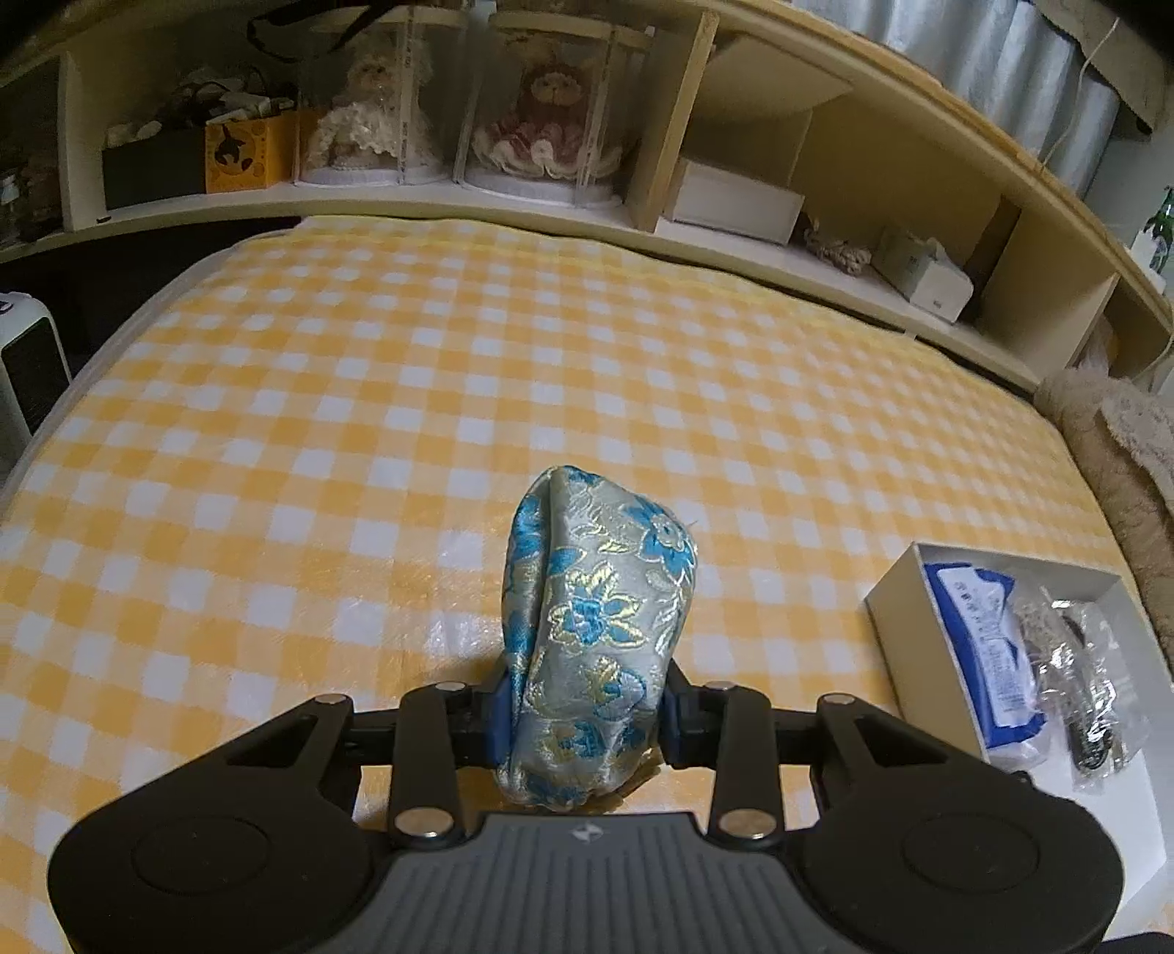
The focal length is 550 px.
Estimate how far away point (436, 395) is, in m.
0.293
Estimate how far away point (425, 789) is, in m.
0.068
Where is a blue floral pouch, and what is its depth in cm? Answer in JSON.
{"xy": [601, 568], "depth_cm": 12.3}
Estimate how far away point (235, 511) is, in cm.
21.1
